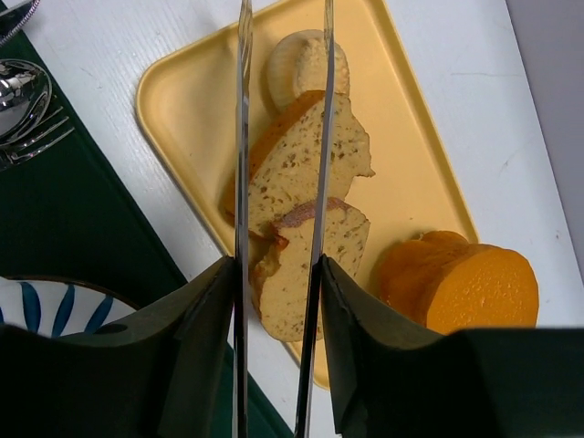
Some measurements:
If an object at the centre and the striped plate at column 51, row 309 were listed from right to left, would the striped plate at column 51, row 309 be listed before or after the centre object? after
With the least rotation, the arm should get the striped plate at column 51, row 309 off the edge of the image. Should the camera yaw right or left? right
